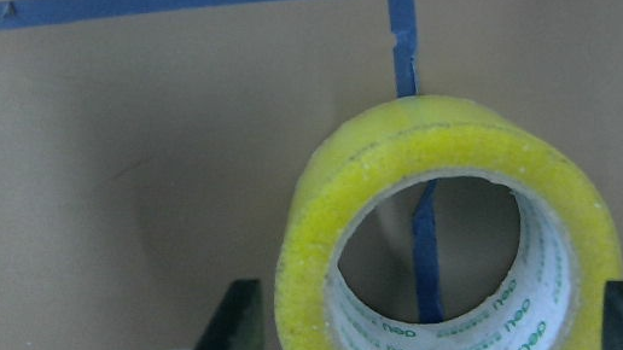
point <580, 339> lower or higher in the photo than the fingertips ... lower
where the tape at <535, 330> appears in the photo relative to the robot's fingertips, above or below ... below
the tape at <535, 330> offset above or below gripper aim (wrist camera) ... 0.030 m down
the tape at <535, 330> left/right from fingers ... 0.041 m to the right
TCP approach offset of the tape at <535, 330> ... 0.035 m
